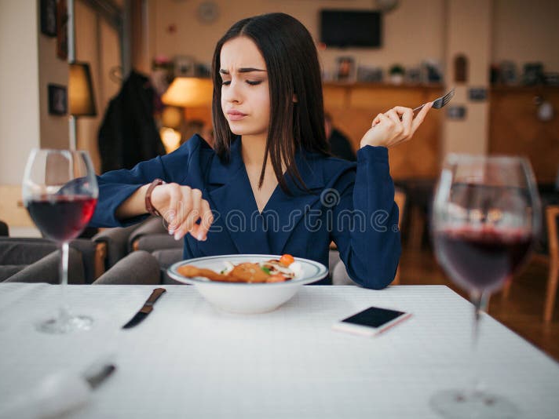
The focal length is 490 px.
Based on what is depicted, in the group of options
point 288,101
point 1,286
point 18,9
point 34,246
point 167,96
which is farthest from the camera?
point 167,96

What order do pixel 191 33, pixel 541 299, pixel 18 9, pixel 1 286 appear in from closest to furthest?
pixel 1 286
pixel 18 9
pixel 541 299
pixel 191 33

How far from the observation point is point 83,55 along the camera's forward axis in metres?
4.50

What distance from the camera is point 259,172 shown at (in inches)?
54.1

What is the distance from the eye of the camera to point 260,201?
134 centimetres

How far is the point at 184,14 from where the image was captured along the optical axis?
23.6ft

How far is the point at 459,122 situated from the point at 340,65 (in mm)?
1950

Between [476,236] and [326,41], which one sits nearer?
[476,236]

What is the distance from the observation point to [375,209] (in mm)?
1112

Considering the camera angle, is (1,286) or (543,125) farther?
(543,125)

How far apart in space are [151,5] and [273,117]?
661 centimetres

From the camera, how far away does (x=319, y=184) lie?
131 centimetres

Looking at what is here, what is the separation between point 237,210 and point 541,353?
2.72ft

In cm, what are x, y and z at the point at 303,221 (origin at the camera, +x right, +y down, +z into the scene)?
(6, 3, 128)

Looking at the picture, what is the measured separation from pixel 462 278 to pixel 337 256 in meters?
1.33

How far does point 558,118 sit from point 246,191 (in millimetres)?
7763

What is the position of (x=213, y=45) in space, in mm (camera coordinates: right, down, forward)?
(-969, -2392, 7160)

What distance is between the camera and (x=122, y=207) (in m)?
1.02

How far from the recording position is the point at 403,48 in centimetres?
737

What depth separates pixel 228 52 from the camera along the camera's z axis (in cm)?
123

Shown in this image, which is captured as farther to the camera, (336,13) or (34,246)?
(336,13)

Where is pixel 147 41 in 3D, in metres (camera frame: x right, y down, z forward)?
(-1.83, -2.33, 6.78)

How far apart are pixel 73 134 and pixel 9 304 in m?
4.02
